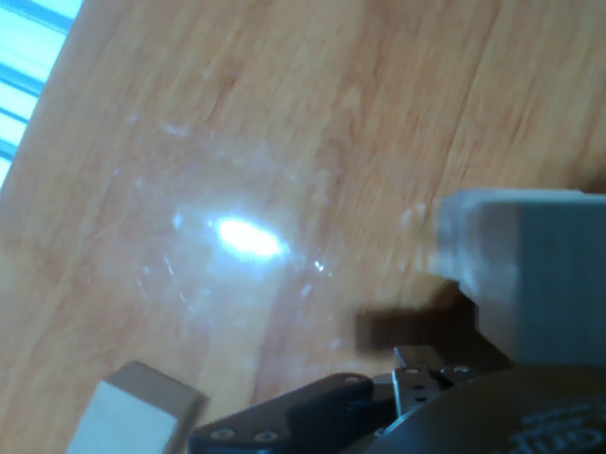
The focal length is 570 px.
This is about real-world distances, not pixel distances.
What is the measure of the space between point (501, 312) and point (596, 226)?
0.131ft

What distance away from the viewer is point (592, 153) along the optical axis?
362 mm

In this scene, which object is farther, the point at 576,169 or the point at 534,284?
the point at 576,169

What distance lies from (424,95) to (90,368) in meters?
0.28

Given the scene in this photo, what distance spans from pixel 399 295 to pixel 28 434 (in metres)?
0.26

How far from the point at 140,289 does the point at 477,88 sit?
25.4 centimetres

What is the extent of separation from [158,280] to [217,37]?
163mm

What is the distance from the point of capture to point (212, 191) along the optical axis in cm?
37.4

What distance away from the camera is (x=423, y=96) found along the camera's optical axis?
1.208ft

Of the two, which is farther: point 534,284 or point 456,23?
point 456,23

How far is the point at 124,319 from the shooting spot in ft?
1.23

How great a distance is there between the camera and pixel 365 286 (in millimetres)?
367

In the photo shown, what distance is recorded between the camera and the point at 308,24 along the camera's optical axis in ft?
1.23

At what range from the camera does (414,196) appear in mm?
367

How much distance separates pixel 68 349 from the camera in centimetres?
37.5

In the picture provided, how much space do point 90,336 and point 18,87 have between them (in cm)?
17.0

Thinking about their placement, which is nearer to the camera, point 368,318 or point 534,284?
point 534,284

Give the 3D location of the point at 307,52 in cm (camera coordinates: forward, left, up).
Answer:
(37.3, -0.3, 11.4)

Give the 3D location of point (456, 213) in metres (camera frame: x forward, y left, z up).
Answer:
(0.333, -0.090, 0.008)

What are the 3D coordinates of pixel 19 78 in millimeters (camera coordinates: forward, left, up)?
(383, 186, 97)

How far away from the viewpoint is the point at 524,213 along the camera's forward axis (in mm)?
173
